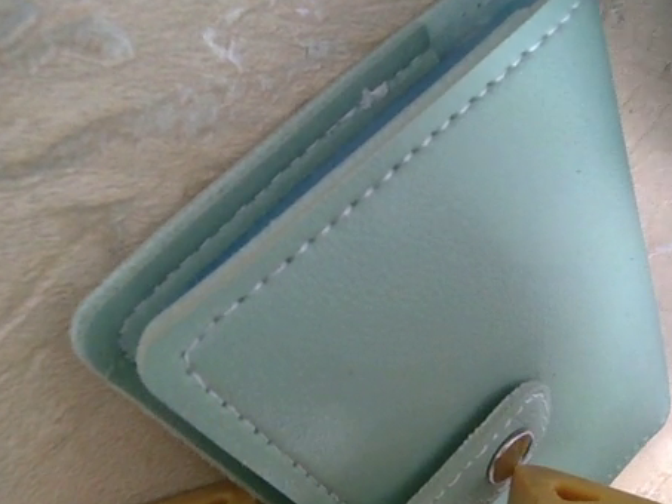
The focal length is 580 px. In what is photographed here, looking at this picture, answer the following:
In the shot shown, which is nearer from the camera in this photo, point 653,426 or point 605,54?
point 605,54

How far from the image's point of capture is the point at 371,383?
7.0 cm

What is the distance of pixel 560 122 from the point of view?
7.1 cm

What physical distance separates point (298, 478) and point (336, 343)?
0.059 feet

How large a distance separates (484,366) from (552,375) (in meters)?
0.016

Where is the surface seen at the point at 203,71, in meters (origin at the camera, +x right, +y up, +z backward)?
(-0.015, 0.020, -0.067)

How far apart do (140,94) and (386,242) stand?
1.21 inches

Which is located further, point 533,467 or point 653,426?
point 653,426

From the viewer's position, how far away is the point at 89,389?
0.235ft

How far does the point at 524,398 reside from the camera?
79 millimetres

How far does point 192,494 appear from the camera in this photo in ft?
0.267

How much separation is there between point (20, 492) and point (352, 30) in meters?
0.070

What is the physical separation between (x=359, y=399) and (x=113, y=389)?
3.1 cm

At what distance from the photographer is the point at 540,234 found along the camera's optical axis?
7.5 centimetres

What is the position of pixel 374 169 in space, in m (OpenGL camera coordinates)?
(0.004, 0.009, -0.062)

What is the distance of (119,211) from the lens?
0.219 feet

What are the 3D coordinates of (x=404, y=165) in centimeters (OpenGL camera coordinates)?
(0.8, 0.9, -6.4)

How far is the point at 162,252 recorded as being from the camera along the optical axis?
0.068m

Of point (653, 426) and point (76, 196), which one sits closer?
point (76, 196)

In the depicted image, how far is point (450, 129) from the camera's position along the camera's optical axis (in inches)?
2.54

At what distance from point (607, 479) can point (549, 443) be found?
0.104 feet
